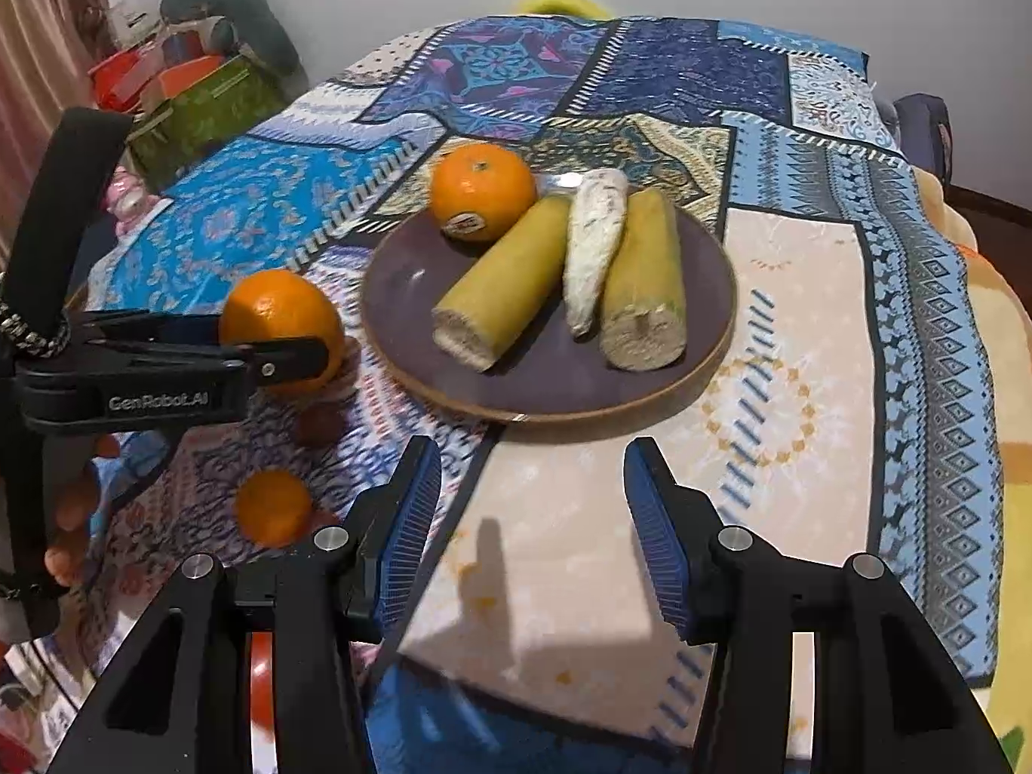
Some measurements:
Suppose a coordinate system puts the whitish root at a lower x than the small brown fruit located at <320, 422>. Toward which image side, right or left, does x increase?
left
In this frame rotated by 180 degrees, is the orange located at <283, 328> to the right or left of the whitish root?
right
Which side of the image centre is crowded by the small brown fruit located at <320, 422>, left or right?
left
